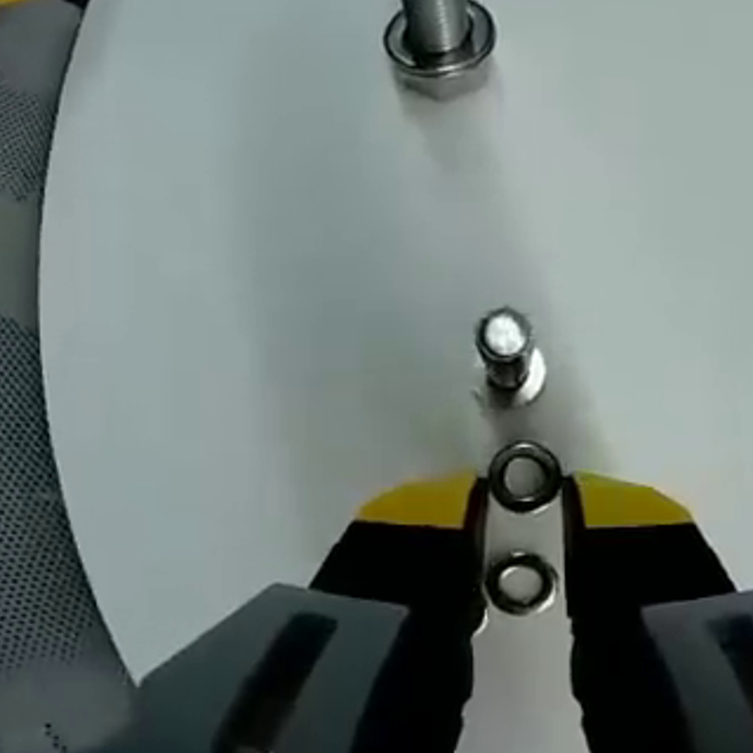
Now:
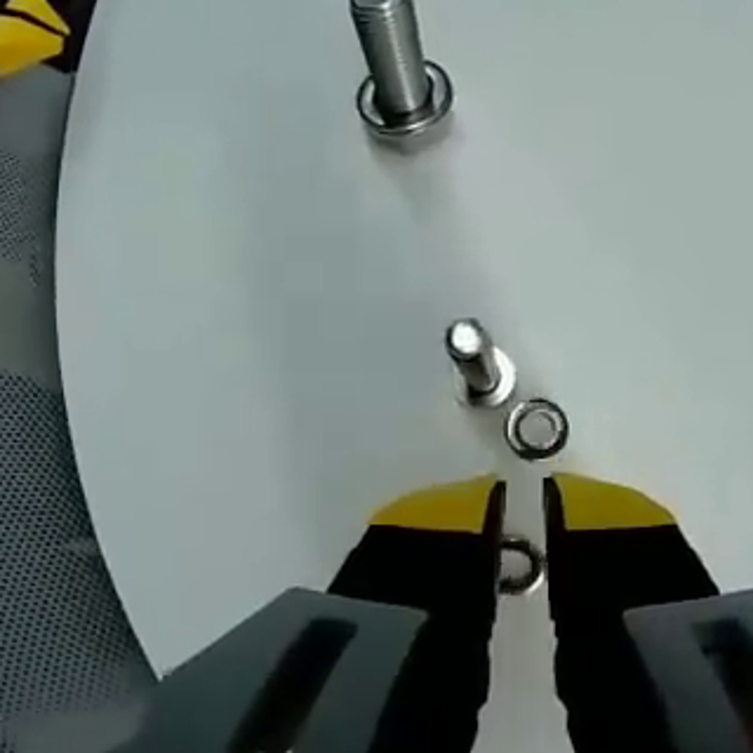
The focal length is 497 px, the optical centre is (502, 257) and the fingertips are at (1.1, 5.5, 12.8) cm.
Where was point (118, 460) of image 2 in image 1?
[95, 421]
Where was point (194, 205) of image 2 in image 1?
[197, 147]
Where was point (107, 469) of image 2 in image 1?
[79, 429]
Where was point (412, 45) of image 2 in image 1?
out of view
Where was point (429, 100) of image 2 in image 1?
[468, 41]
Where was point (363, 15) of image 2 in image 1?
out of view
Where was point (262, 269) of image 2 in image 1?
[265, 221]
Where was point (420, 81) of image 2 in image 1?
[459, 18]
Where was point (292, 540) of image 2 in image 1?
[275, 525]
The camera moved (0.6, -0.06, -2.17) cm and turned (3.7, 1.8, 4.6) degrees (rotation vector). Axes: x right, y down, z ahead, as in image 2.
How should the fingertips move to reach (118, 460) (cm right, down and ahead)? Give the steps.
Match in image 1: (95, 421)
Lens distortion: large, but it has little effect on this depth
With the camera's turn undone = (95, 421) rotated by (-3.7, -1.8, -4.6) degrees = (74, 497)
Shift in x = 74 − 118 = -44 px
Pixels from centre = 74 − 502 = -428 px
Depth = (focal length × move right − pixels from centre × move ahead) ÷ shift = (497 × 0.6 − (-428) × (-2.17)) ÷ (-44) = (298.2 − 928.76) ÷ (-44) = -630.56 ÷ (-44) = 14.3 cm
Right of the camera ≈ -15.6 cm
Down from the camera ≈ 8.2 cm
From the fingertips = (right, down, depth) − fingertips = (-15.6, 8.2, 14.3) − (1.1, 5.5, 12.8) = (-16.7, 2.7, 1.5) cm
If I closed now, would that point be between the fingertips? no
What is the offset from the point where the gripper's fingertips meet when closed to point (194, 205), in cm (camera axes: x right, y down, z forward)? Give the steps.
Match in image 1: (197, 147)
Lens distortion: large, but it has little effect on this depth
With the camera's turn undone = (197, 147) rotated by (-3.7, -1.8, -4.6) degrees = (172, 204)
Shift in x = 172 − 194 = -22 px
Pixels from centre = 172 − 502 = -330 px
Depth = (focal length × move right − pixels from centre × move ahead) ÷ shift = (497 × 0.6 − (-330) × (-2.17)) ÷ (-22) = (298.2 − 716.1) ÷ (-22) = -417.9 ÷ (-22) = 19.0 cm
Right of the camera ≈ -13.8 cm
Down from the camera ≈ -2.3 cm
From the fingertips = (right, down, depth) − fingertips = (-13.8, -2.3, 19.0) − (1.1, 5.5, 12.8) = (-14.9, -7.8, 6.2) cm
If I closed now, would that point be between the fingertips? no
